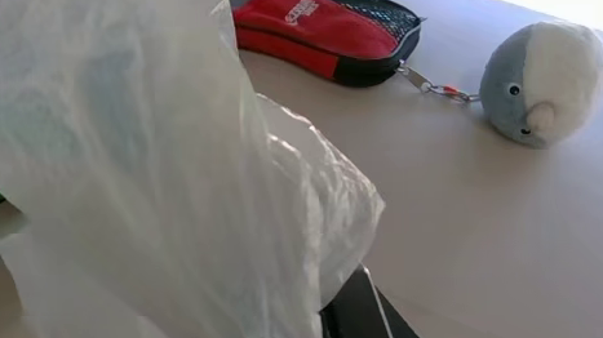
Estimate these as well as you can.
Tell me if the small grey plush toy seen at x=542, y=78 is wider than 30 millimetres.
yes
